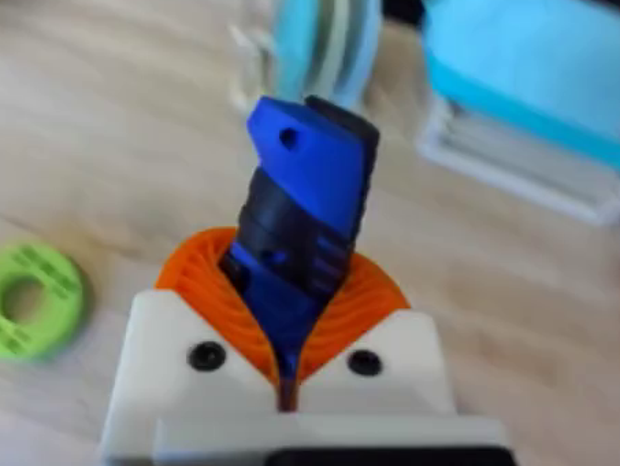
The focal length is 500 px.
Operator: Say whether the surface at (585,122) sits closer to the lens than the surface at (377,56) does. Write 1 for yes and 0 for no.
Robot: 1
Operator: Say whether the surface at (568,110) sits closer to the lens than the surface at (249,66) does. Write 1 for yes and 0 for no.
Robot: 1
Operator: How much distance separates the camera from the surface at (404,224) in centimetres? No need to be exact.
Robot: 46
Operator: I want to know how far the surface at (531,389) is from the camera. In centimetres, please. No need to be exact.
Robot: 43
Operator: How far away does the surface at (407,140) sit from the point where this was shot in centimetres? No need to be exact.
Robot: 49
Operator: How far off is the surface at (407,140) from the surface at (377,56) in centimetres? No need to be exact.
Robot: 10
